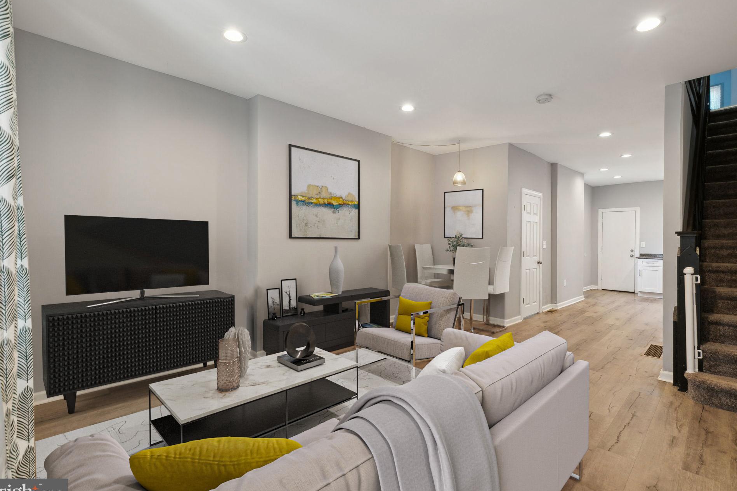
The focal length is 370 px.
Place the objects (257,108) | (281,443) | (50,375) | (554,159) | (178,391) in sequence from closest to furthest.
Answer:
1. (281,443)
2. (178,391)
3. (50,375)
4. (257,108)
5. (554,159)

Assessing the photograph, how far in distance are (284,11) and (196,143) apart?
1671mm

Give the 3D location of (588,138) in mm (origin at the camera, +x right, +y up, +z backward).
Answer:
(3031, 1475, -5016)

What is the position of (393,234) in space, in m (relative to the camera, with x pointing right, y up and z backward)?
(0.39, 0.17, -5.59)

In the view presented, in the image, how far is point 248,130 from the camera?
12.7 ft

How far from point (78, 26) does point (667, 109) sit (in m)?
4.78

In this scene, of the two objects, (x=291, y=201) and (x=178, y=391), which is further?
(x=291, y=201)

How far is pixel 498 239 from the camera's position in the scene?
18.0 feet

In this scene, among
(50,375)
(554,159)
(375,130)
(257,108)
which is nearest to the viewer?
(50,375)

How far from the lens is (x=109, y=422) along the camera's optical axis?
2.56m

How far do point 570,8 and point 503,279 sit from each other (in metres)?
3.52

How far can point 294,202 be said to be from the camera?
402 centimetres

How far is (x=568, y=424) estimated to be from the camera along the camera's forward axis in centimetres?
162

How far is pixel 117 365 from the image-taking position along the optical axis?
2.77 metres

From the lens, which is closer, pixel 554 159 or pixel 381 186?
pixel 381 186

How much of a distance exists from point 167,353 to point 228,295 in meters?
0.64

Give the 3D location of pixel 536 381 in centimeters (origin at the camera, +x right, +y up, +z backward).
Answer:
(66, -54, -145)

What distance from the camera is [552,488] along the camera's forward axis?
149 cm

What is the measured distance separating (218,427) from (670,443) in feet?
8.94

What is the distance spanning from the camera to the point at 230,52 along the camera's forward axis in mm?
2882

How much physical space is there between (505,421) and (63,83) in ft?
11.9

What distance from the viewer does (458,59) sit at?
2914 millimetres
